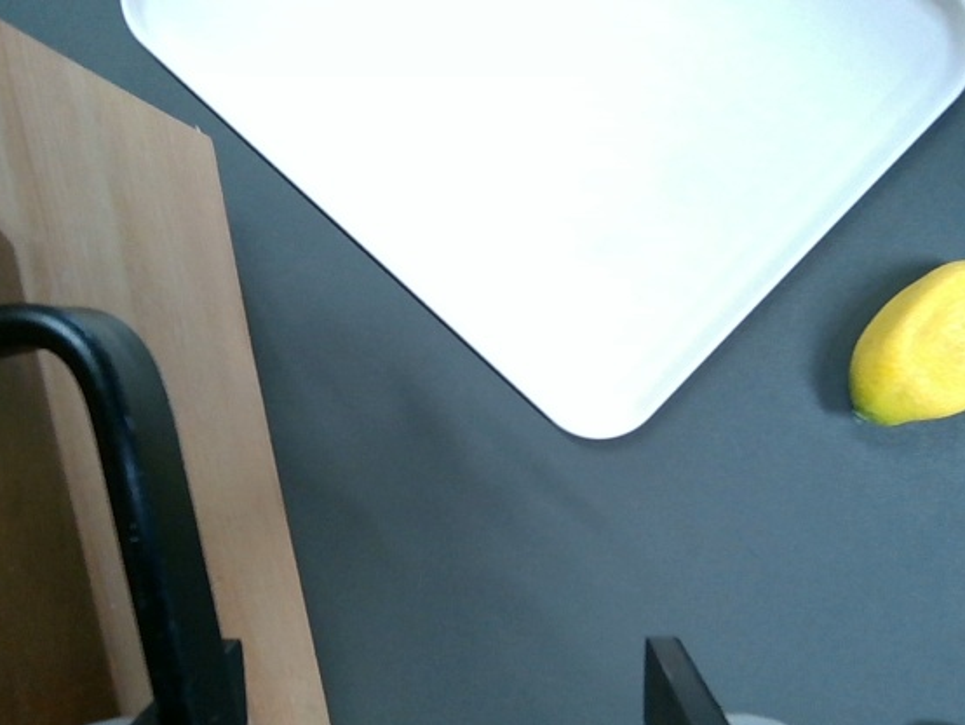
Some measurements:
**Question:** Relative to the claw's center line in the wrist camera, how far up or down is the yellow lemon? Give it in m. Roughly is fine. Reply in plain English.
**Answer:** 0.07 m up in the tool frame.

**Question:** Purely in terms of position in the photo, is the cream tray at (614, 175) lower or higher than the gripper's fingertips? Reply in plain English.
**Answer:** In the photo, the cream tray at (614, 175) appears higher than the gripper's fingertips.

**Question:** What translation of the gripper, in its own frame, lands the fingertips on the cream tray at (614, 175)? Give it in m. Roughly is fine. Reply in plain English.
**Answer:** Move 0.08 m right, 0.15 m up and 0.21 m forward.

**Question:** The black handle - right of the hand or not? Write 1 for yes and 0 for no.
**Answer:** 0

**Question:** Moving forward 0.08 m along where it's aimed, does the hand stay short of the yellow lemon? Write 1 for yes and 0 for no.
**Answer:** 1

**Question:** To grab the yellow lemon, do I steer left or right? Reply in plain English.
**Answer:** right

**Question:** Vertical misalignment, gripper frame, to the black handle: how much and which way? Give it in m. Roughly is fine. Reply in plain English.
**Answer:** Offset is 0.04 m up.

